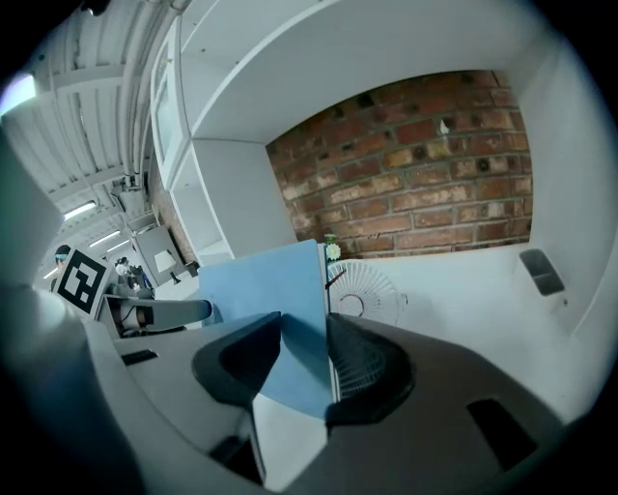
distance from camera to the point at (306, 106)?
26.3 centimetres
Tell me the distance between the book located at (266, 286) and the point at (344, 209).
38.7 centimetres
In this picture, how far from the camera is the point at (294, 368)?
9.8 centimetres
How far apart, point to point, are the point at (343, 268) and the point at (352, 344)?
16.3 centimetres
